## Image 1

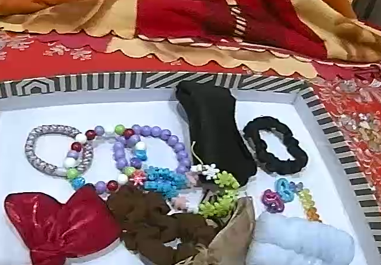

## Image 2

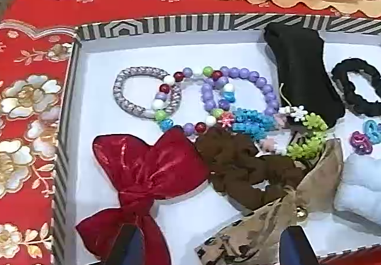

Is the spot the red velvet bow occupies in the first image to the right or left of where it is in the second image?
Left.
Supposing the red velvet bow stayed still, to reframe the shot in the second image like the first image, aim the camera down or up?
Up.
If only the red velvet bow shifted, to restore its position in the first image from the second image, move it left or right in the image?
Left.
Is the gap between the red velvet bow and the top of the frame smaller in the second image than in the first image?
Yes.
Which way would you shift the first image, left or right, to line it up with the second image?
Right.
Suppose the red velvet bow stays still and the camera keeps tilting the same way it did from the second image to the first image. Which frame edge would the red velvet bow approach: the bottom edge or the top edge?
The bottom edge.
